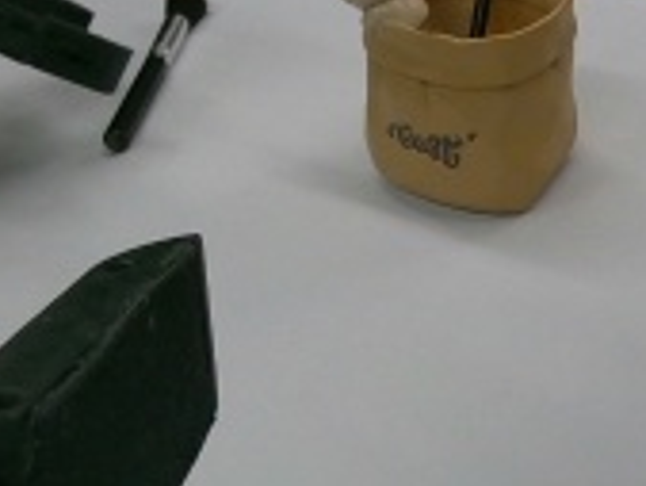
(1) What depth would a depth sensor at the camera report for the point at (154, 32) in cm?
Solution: 50.3
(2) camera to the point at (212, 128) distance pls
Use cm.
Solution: 40.8
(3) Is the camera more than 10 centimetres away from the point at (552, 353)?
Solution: yes
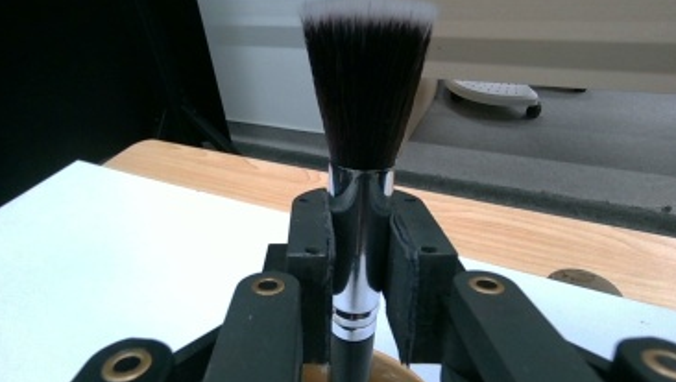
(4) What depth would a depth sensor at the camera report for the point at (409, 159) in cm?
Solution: 155.2
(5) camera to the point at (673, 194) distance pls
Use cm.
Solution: 126.1
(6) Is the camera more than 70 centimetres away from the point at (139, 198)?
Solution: no
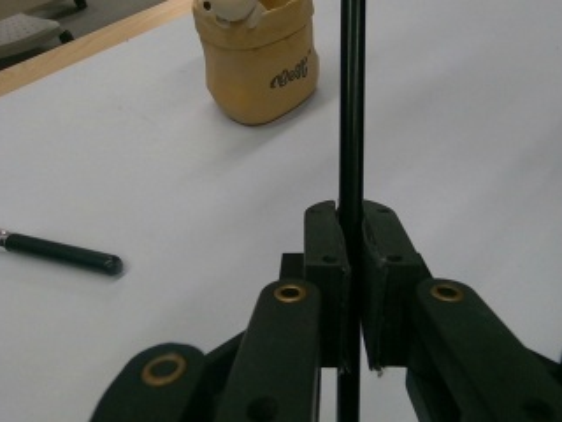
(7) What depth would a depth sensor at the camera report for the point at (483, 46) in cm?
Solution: 30.6
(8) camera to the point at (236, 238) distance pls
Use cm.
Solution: 22.7
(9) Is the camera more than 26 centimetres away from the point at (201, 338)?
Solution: no
